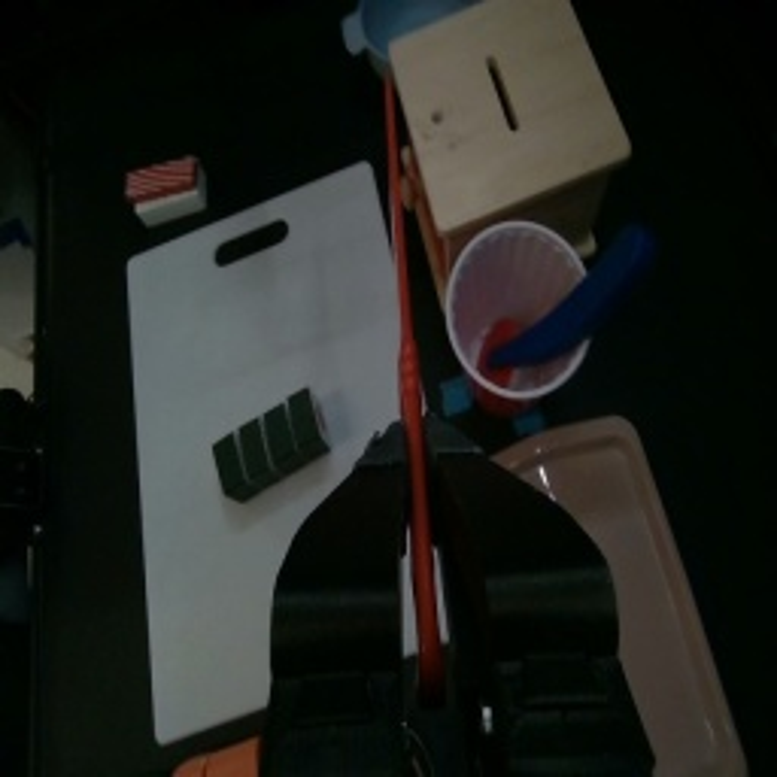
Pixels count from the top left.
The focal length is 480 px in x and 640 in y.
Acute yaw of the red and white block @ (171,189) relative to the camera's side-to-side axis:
8°
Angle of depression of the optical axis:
69°
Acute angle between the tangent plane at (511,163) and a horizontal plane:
1°
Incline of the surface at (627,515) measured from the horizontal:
1°
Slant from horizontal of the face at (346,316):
0°
